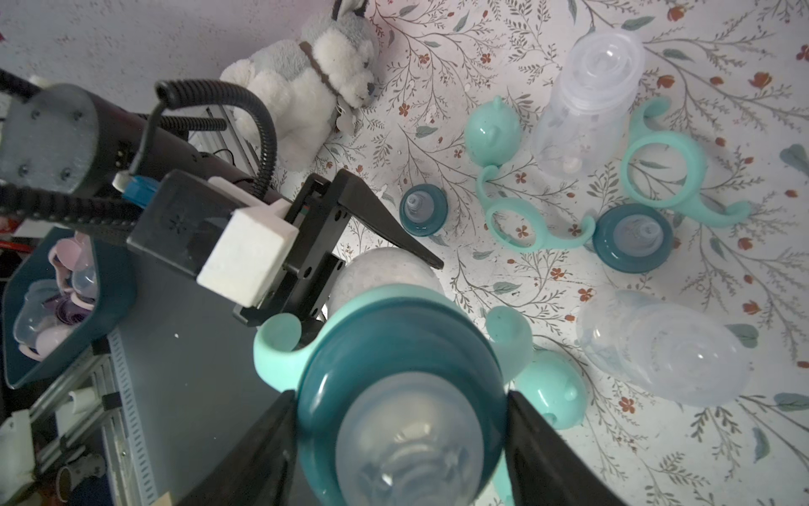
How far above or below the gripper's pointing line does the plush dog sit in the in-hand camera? 11.0 centimetres up
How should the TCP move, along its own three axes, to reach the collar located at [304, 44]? 13.6 centimetres to the left, 14.7 centimetres up, 39.7 centimetres forward
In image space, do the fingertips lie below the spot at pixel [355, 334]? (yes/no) yes
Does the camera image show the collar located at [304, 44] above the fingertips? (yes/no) yes
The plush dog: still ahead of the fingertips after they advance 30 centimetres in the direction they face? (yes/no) yes
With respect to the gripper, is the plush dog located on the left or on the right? left
